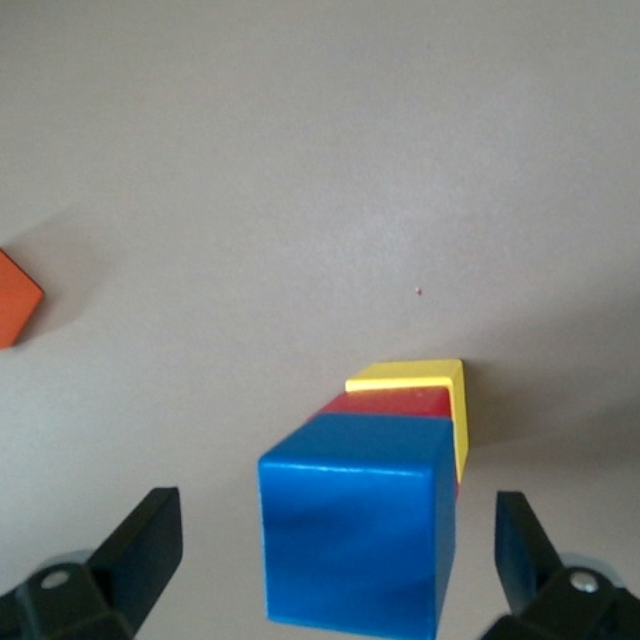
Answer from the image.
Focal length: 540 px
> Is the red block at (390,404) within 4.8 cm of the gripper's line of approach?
yes
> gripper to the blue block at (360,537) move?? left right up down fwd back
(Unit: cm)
right 0.5 cm, down 0.2 cm, back 1.6 cm
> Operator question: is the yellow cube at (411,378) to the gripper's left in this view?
no
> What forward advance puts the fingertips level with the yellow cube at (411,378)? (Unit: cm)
8.8 cm
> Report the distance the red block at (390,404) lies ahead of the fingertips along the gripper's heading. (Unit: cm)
5.4 cm
